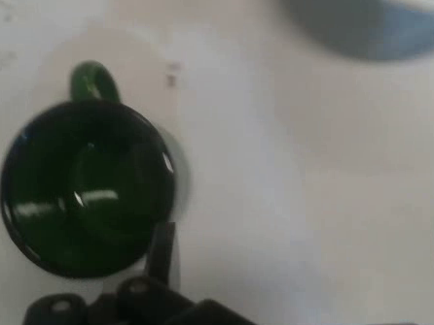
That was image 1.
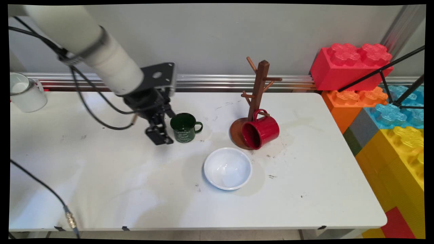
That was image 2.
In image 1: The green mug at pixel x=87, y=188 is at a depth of 362mm.
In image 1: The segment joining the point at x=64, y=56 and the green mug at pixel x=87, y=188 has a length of 85mm.
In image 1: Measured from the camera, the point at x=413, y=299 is 344mm away.
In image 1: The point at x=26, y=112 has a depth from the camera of 368mm.
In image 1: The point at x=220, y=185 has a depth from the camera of 355mm.
